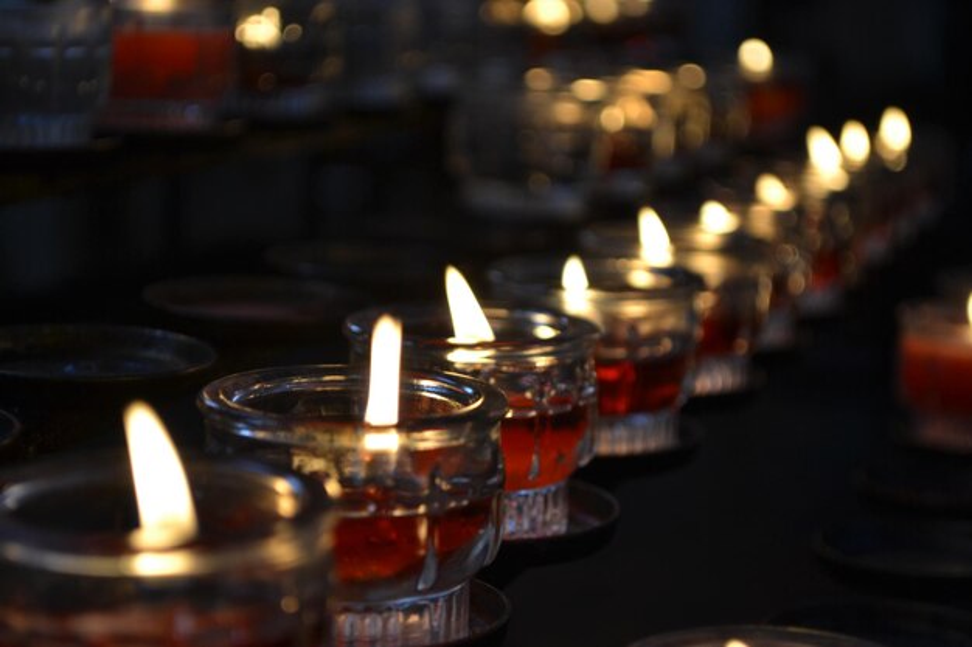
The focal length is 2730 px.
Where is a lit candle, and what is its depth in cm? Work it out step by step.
Pixel: (527, 385)
Opposite edges: (446, 273), (564, 531)
Span in pixels = √((564 − 446)² + (531 − 273)²) = 284 px
Physical span ≈ 7.1 cm
Depth = focal length × physical span ÷ span in pixels = 2730 × 7.1 ÷ 284 = 68.2 cm
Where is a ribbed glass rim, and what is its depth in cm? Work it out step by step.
Pixel: (340, 380)
Opposite edges: (201, 405), (505, 402)
Span in pixels = √((505 − 201)² + (405 − 402)²) = 304 px
Physical span ≈ 6.7 cm
Depth = focal length × physical span ÷ span in pixels = 2730 × 6.7 ÷ 304 = 60.2 cm
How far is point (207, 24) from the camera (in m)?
0.915
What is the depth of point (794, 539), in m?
0.877
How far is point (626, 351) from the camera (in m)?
0.778
